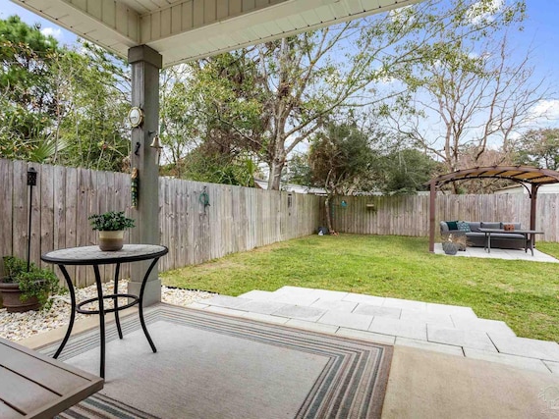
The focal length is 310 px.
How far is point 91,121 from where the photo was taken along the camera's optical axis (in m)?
6.92

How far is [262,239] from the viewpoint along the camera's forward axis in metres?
7.64

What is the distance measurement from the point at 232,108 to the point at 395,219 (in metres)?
6.58

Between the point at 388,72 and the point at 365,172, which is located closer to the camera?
the point at 388,72

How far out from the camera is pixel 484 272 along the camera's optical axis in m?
5.21

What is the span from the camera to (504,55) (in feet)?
31.6

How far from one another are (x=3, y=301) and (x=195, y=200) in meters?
2.90

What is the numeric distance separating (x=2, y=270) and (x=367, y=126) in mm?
9452

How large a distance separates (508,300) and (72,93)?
770 cm

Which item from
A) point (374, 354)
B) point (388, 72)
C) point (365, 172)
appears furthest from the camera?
point (365, 172)

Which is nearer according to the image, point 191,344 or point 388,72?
point 191,344

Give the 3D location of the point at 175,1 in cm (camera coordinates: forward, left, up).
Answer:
(265, 89, 177)

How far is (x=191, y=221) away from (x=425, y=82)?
7499 mm

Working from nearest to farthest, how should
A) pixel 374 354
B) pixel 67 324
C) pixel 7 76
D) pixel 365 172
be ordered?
pixel 374 354
pixel 67 324
pixel 7 76
pixel 365 172

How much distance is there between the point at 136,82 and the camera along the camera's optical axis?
301cm

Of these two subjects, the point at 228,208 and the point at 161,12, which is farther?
the point at 228,208

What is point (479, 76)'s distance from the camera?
31.6 feet

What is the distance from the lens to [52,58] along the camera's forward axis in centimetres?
620

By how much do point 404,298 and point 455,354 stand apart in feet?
5.30

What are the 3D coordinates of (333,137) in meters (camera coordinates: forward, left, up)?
(9.78, -1.69, 2.25)

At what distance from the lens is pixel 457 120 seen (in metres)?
11.0

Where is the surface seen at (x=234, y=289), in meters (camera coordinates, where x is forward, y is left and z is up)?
(3.95, 0.57, -1.02)

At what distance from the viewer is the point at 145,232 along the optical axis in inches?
120
